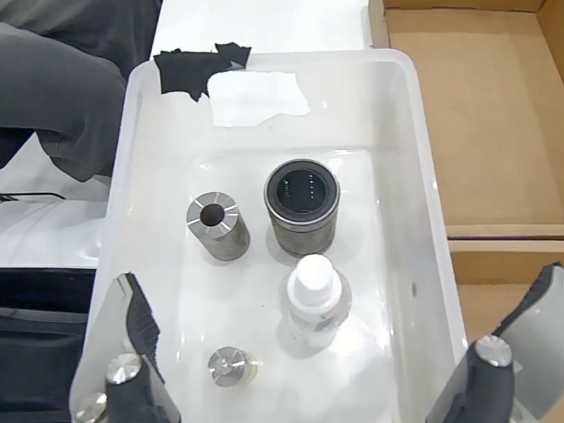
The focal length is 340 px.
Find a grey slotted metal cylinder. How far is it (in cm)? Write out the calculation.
Pixel: (218, 226)
Endpoints: (201, 242), (239, 209)
Apparent size = sqrt((239 - 201)**2 + (242 - 209)**2) = 50 px
True size ~ 3.6 cm
Distance = focal length * true size / apparent size = 340 * 3.6 / 50 = 24.5 cm
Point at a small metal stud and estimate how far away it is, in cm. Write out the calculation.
Pixel: (229, 363)
Endpoints: (223, 347), (241, 383)
Apparent size = sqrt((241 - 223)**2 + (383 - 347)**2) = 40 px
True size ~ 2.7 cm
Distance = focal length * true size / apparent size = 340 * 2.7 / 40 = 23.0 cm
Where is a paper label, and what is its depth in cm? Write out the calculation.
Pixel: (259, 101)
Endpoints: (209, 103), (301, 91)
Apparent size = sqrt((301 - 209)**2 + (103 - 91)**2) = 93 px
True size ~ 7.3 cm
Distance = focal length * true size / apparent size = 340 * 7.3 / 93 = 26.7 cm
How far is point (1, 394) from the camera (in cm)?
49.5
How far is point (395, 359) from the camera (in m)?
0.26
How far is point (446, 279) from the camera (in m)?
0.18
